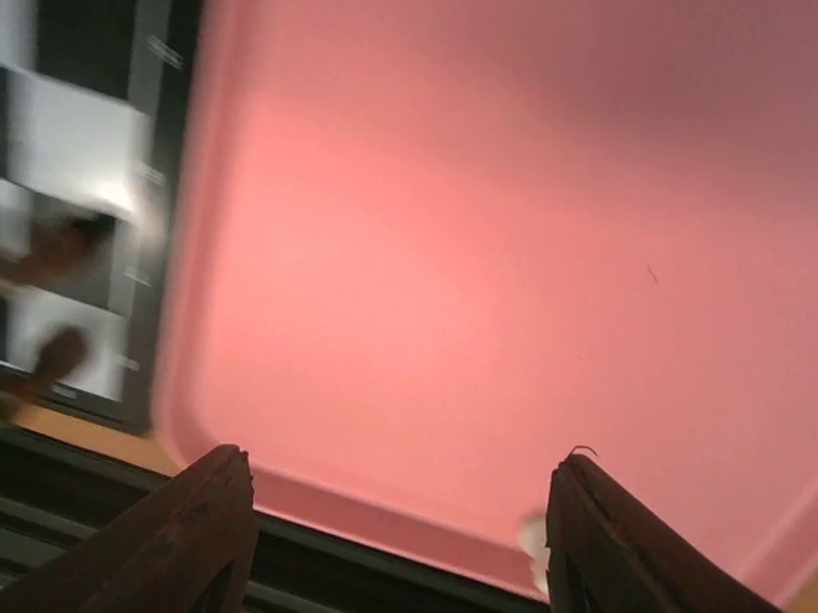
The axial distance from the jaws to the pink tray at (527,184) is 8 cm.
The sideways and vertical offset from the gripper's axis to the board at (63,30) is 8 cm to the left and 7 cm up.
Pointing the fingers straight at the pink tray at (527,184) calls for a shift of 3 cm to the right and 3 cm up.
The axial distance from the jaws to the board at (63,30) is 8 cm.
